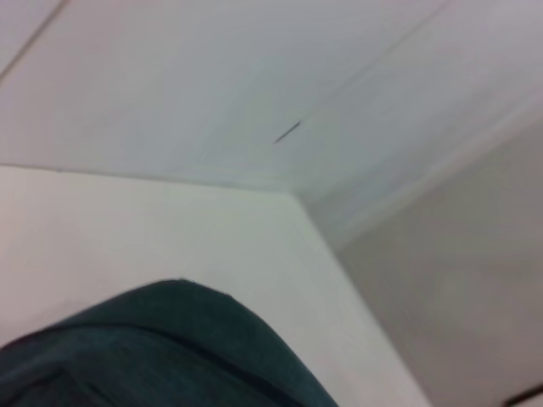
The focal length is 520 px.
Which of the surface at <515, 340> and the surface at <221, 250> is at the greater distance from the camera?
the surface at <515, 340>
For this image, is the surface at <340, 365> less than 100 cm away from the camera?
yes
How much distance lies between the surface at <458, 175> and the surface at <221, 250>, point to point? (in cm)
122 cm
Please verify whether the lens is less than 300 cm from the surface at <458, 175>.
yes
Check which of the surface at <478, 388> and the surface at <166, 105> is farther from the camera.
the surface at <478, 388>
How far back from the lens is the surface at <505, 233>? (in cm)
161 cm
